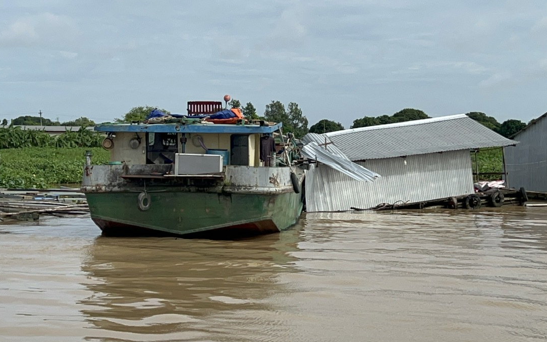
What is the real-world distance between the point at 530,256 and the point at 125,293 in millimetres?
6455

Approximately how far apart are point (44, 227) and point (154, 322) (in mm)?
8359

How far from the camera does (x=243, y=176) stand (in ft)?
36.2

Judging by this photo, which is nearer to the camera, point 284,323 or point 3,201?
point 284,323

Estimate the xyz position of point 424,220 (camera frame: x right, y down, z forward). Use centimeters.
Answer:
(377, 123, 1643)

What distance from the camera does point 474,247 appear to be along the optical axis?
446 inches

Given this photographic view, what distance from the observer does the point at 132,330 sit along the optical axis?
565 cm

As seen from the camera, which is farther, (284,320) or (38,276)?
(38,276)

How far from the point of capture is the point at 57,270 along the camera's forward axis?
8463 mm

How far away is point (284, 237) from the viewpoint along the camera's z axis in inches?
481

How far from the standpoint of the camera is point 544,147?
2548 cm

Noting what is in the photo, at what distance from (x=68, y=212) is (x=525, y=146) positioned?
743 inches

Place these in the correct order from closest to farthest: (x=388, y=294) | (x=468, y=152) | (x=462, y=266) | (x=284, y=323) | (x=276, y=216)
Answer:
(x=284, y=323), (x=388, y=294), (x=462, y=266), (x=276, y=216), (x=468, y=152)

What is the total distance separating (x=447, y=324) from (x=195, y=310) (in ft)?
7.77

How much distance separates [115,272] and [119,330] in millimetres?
2786

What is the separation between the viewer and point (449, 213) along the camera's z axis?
62.1ft

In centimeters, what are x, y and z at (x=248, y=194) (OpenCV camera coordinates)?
(-43, 40, 1105)

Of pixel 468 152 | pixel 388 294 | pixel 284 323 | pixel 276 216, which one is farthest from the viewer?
pixel 468 152

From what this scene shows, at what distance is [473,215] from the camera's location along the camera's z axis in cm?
1816

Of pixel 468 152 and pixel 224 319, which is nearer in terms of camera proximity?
pixel 224 319

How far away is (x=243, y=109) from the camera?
24.4 meters

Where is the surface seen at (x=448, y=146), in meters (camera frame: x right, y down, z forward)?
(5.58, -0.77, 21.03)

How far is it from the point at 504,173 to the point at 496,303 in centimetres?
1735
